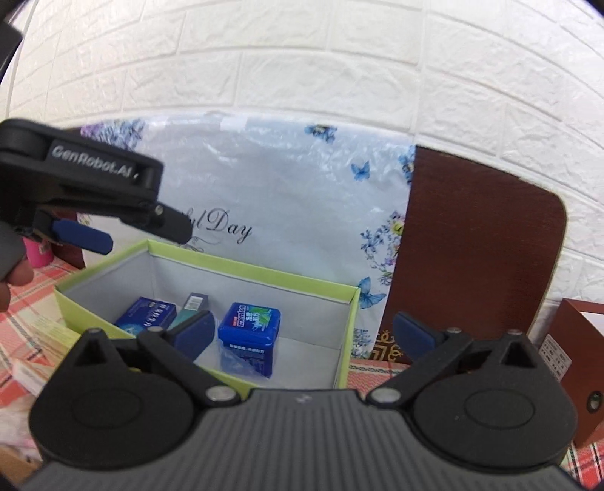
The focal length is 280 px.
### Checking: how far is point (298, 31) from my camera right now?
25.0 cm

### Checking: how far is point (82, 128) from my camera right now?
32.7 cm

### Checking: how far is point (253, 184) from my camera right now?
28.7 cm

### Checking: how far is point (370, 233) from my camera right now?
27.6 cm

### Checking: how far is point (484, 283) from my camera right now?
26.4 cm

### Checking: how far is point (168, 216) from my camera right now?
14.3 cm

